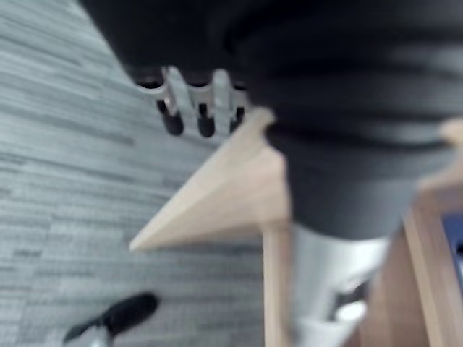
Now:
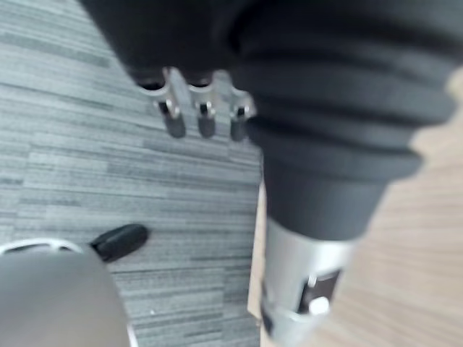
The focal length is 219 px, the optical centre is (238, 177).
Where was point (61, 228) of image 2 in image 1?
[72, 301]
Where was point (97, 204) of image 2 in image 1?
[110, 275]
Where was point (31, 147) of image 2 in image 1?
[53, 219]
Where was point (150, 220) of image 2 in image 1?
[159, 288]
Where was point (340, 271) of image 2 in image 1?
on the gripper
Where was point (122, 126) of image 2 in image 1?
[140, 196]
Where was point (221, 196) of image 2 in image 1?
[226, 261]
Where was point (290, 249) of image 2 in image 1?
on the gripper
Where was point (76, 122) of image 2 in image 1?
[98, 194]
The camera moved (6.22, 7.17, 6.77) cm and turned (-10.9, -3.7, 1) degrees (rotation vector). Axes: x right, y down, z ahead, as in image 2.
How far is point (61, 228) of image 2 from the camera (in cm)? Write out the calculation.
In image 1: (72, 301)
Lens distortion: small
With the camera's turn undone = (72, 301) rotated by (10.9, 3.7, -1) degrees = (107, 249)
Shift in x = 107 − 61 = 46 px
Pixels from centre = 107 − 238 = -131 px
Depth = (focal length × move right − pixels from centre × move ahead) ÷ shift = (219 × 6.22 − (-131) × 6.77) ÷ 46 = (1362.18 − (-886.87)) ÷ 46 = 2249.05 ÷ 46 = 48.9 cm
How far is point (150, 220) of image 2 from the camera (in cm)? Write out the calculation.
In image 1: (159, 288)
Lens distortion: small
With the camera's turn undone = (159, 288) rotated by (10.9, 3.7, -1) degrees = (181, 239)
Shift in x = 181 − 150 = 31 px
Pixels from centre = 181 − 238 = -57 px
Depth = (focal length × move right − pixels from centre × move ahead) ÷ shift = (219 × 6.22 − (-57) × 6.77) ÷ 31 = (1362.18 − (-385.89)) ÷ 31 = 1748.07 ÷ 31 = 56.4 cm
